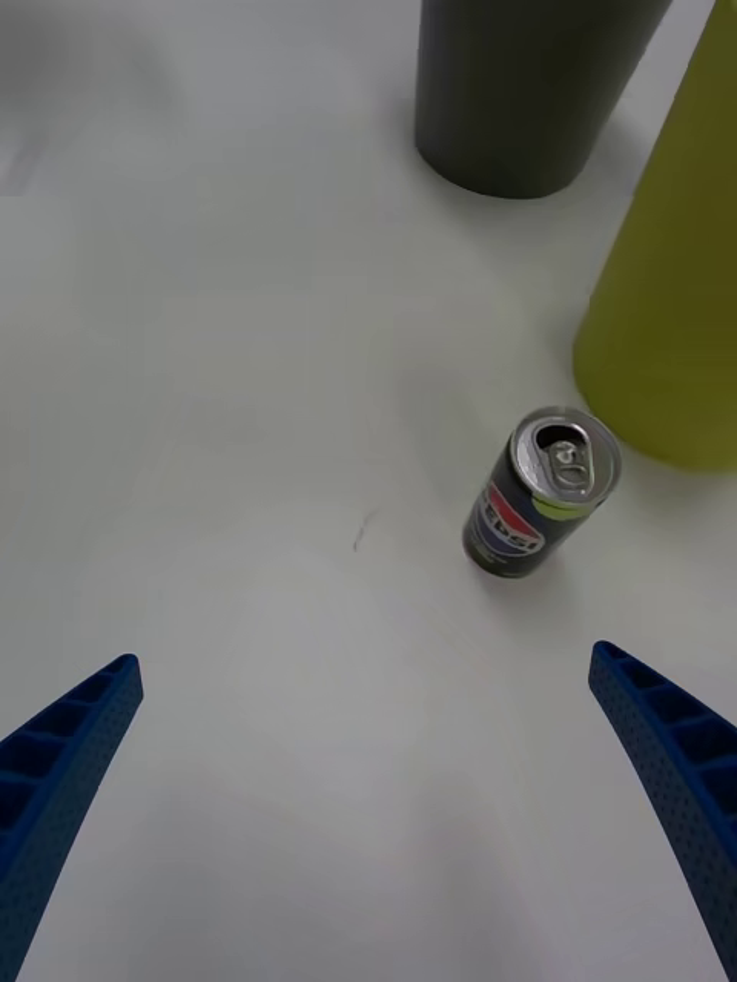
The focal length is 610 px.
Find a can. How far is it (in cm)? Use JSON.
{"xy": [541, 491], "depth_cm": 26.5}
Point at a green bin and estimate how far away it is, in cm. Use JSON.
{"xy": [676, 309], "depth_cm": 31.1}
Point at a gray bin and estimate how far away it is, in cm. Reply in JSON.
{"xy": [532, 92], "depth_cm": 42.5}
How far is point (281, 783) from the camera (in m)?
0.28
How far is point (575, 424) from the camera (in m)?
0.28
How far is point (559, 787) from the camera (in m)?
0.30
